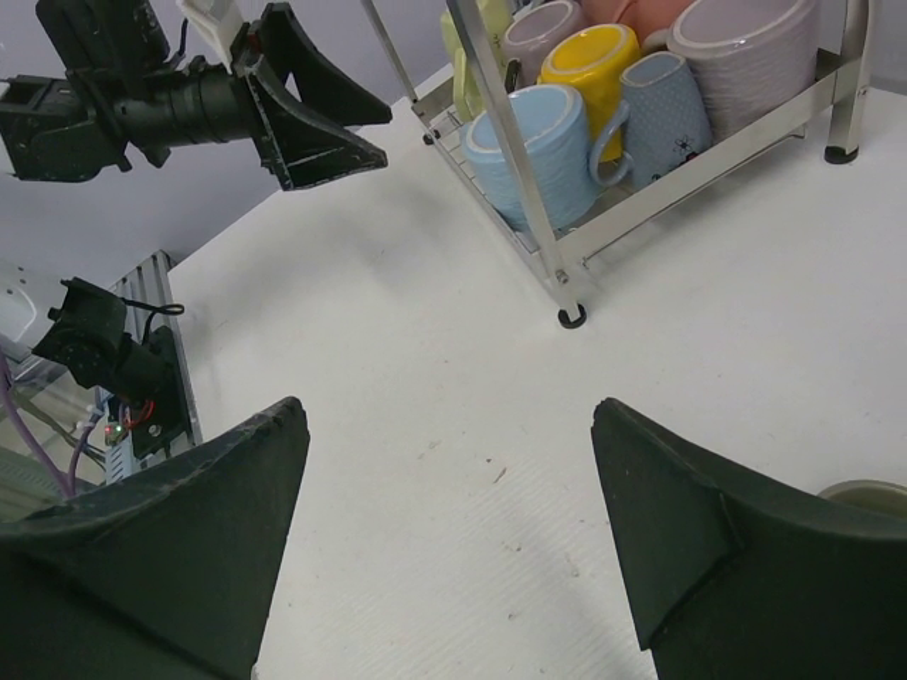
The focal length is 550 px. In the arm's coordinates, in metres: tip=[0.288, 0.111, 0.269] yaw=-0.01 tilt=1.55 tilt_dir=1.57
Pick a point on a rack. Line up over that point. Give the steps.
Rack: at (621, 208)
Where the gripper would land: (617, 609)
Gap right in the picture ~ 0.061 m
Gap up in the picture ~ 0.264 m
Picture right, in the arm's axes = (cos(yaw), sin(yaw)) = (cos(-0.01), sin(-0.01)) = (1.000, -0.010)
Picture up, in the arm's axes = (-sin(yaw), cos(yaw)) = (0.010, 1.000)
Move = gap right * picture right + gap up * picture up = 0.061 * (1.000, -0.010) + 0.264 * (0.010, 1.000) = (0.064, 0.263) m
Target = tip + move = (0.288, 0.111) + (0.064, 0.263) = (0.352, 0.374) m
Distance to move = sqrt(0.064**2 + 0.263**2) = 0.271 m
Lined up before moving (within 0.02 m)? 0.271 >= 0.02, so no
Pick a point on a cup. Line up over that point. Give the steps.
Cup: at (662, 116)
Where the gripper would land: (617, 609)
Gap right in the picture ~ 0.105 m
Gap up in the picture ~ 0.301 m
Picture right, in the arm's axes = (cos(yaw), sin(yaw)) = (cos(-0.01), sin(-0.01)) = (1.000, -0.010)
Picture up, in the arm's axes = (-sin(yaw), cos(yaw)) = (0.010, 1.000)
Move = gap right * picture right + gap up * picture up = 0.105 * (1.000, -0.010) + 0.301 * (0.010, 1.000) = (0.108, 0.300) m
Target = tip + move = (0.288, 0.111) + (0.108, 0.300) = (0.396, 0.411) m
Distance to move = sqrt(0.108**2 + 0.300**2) = 0.319 m
Lined up before moving (within 0.02 m)? 0.319 >= 0.02, so no
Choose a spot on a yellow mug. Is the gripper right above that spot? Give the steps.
Yellow mug: at (590, 60)
Where the gripper would land: (617, 609)
Gap right in the picture ~ 0.068 m, ignoring height (the point only appears left of the landing spot because of the viewpoint)
Gap up in the picture ~ 0.385 m
Picture right, in the arm's axes = (cos(yaw), sin(yaw)) = (cos(-0.01), sin(-0.01)) = (1.000, -0.010)
Picture up, in the arm's axes = (-sin(yaw), cos(yaw)) = (0.010, 1.000)
Move = gap right * picture right + gap up * picture up = 0.068 * (1.000, -0.010) + 0.385 * (0.010, 1.000) = (0.072, 0.384) m
Target = tip + move = (0.288, 0.111) + (0.072, 0.384) = (0.360, 0.495) m
Distance to move = sqrt(0.072**2 + 0.384**2) = 0.391 m
Lined up (within 0.02 m)? 0.391 >= 0.02, so no
